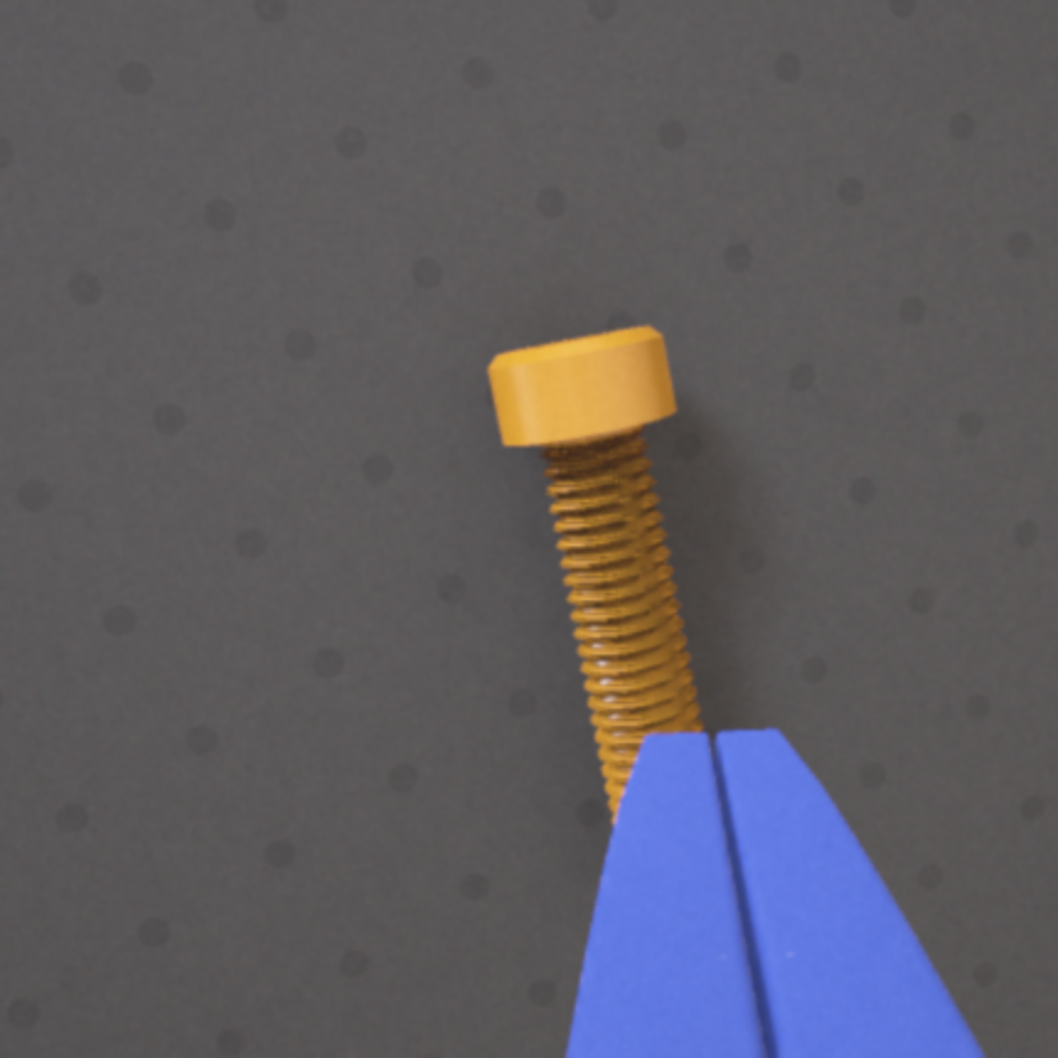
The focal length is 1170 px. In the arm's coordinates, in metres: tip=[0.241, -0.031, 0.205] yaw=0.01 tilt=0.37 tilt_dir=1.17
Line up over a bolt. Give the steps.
Bolt: at (608, 527)
Spot straight below the gripper: (544, 550)
Offset right in the image: about 0.009 m
Offset up in the image: about 0.007 m
Image right, in the arm's axes = (cos(yaw), sin(yaw)) = (cos(0.01), sin(0.01)) = (1.000, 0.010)
Image up, in the arm's axes = (-sin(yaw), cos(yaw)) = (-0.010, 1.000)
Move = offset right * image right + offset up * image up = 0.009 * (1.000, 0.010) + 0.007 * (-0.010, 1.000) = (0.009, 0.007) m
Goal = tip + move = (0.241, -0.031) + (0.009, 0.007) = (0.250, -0.024) m
Length of the move = sqrt(0.009^2 + 0.007^2) = 0.011 m
Lined up already (within 0.02 m)? 0.011 < 0.02, so yes
